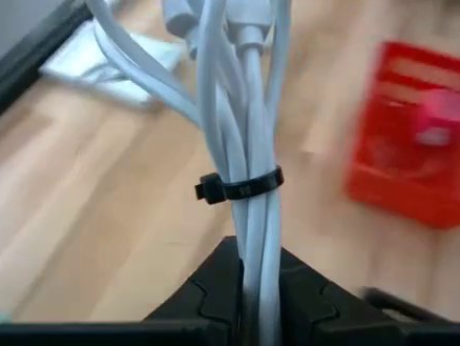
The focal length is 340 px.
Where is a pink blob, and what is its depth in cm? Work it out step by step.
Location: (446, 105)
Endpoints: (444, 89), (444, 145)
Size in pixels = 145 - 89 = 56 px
True size ~ 4.8 cm
Depth = focal length * true size / size in pixels = 340 * 4.8 / 56 = 29.1 cm
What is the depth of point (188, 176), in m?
0.292
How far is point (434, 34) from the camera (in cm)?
39.4
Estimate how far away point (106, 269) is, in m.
0.248
